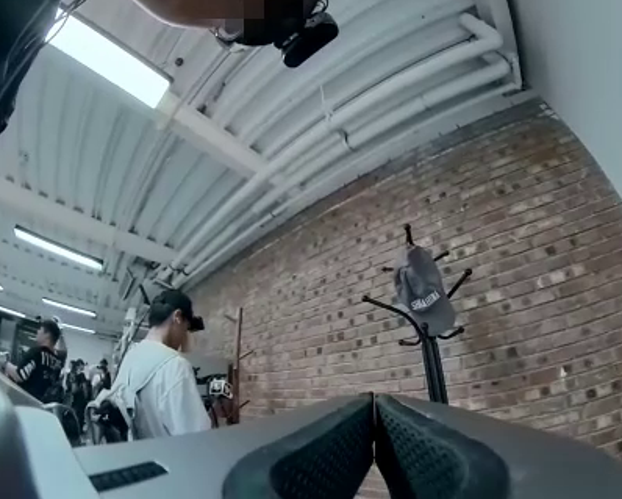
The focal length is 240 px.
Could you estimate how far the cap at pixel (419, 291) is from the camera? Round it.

58 centimetres, roughly.

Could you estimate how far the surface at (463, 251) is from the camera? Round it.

90 centimetres, roughly.

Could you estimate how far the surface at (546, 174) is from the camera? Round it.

73 centimetres, roughly.

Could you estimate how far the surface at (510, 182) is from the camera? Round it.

85 centimetres, roughly.

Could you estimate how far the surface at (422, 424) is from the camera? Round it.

6 centimetres, roughly.

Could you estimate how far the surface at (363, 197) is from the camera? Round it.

149 centimetres, roughly.

